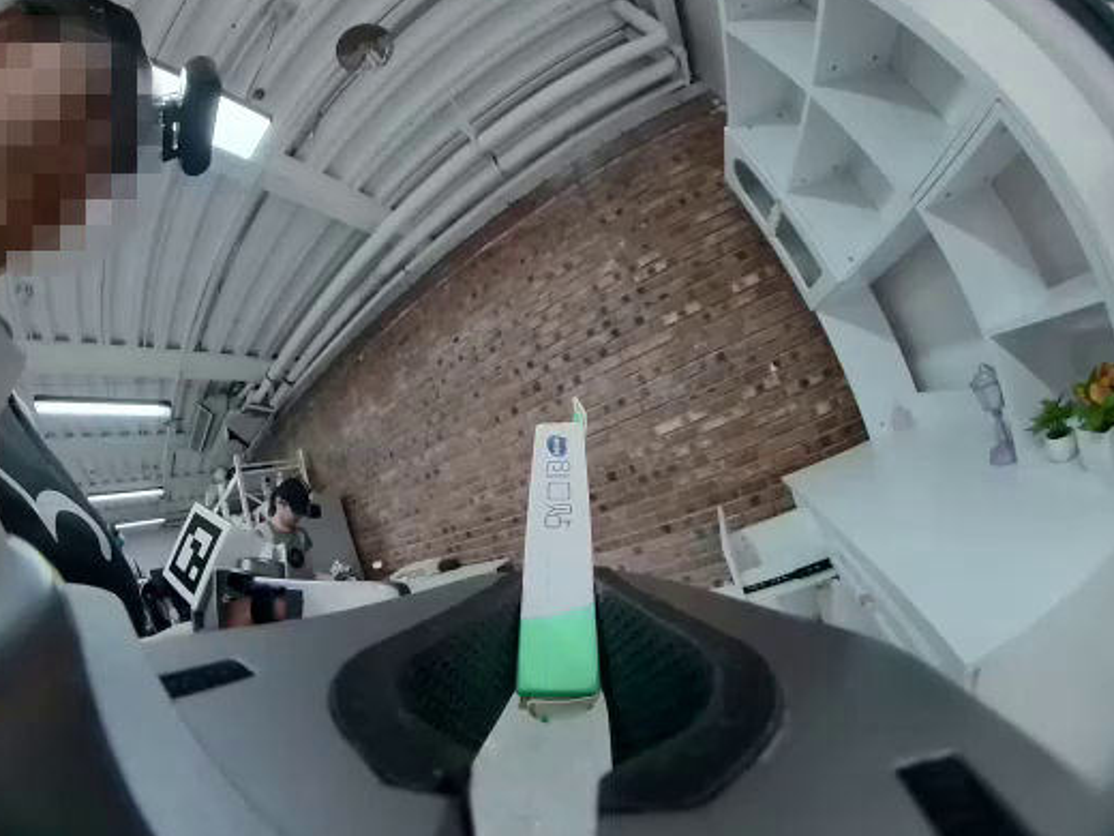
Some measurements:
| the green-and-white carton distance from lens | 10.7 centimetres |
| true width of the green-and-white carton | 2.3 centimetres |
